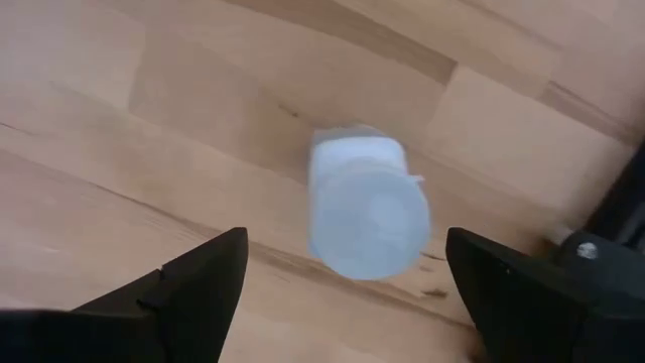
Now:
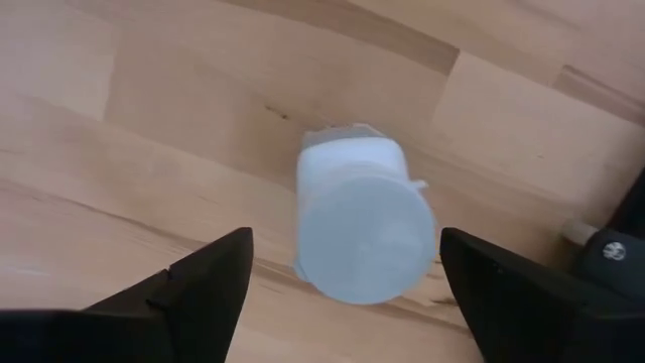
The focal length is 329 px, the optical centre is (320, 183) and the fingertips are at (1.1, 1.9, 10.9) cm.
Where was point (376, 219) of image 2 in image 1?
[380, 206]
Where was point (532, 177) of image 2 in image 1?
[517, 182]
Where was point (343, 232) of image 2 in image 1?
[351, 217]
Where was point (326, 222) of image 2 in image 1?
[337, 208]
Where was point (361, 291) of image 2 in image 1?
[366, 268]
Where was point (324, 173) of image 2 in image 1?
[335, 166]
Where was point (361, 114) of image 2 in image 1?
[364, 116]
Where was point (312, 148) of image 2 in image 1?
[324, 144]
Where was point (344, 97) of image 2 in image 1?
[350, 100]
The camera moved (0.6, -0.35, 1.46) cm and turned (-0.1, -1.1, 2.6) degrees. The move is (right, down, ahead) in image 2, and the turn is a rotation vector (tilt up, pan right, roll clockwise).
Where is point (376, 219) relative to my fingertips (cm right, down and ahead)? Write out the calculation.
Match in image 1: (380, 206)
Lens distortion: small
With the camera's turn undone = (380, 206) rotated by (0.1, 1.1, -2.6) degrees = (388, 203)
Disparity in y = 203 - 219 = -16 px
Pixels from centre = 203 - 183 = 20 px
Depth = (focal length × move down - pixels from centre × move ahead) / disparity = (329 × (-0.35) - 20 × 1.46) / (-16) = (-115.15 - 29.2) / (-16) = -144.35 / (-16) = 9.0 cm
Right of the camera = (x - centre x) × depth / focal length = (376 - 320) × 9.0 / 329 = 1.5 cm
Down from the camera = (y - centre y) × depth / focal length = (219 - 183) × 9.0 / 329 = 1.0 cm
Offset = (right, down, depth) - fingertips = (1.5, 1.0, 9.0) - (1.1, 1.9, 10.9) = (0.4, -0.9, -1.9) cm
Is that point where the fingertips would close? maybe
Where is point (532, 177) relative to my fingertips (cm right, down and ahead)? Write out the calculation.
Match in image 1: (517, 182)
Lens distortion: small
With the camera's turn undone = (517, 182) rotated by (0.1, 1.1, -2.6) degrees = (525, 172)
Disparity in x = 525 - 532 = -7 px, too small to triangulate
Depth ≈ 17.3 cm
Right of the camera ≈ 11.3 cm
Down from the camera ≈ -0.3 cm
Offset = (right, down, depth) - fingertips = (11.3, -0.3, 17.3) - (1.1, 1.9, 10.9) = (10.2, -2.2, 6.4) cm
Is that point where the fingertips would close? no
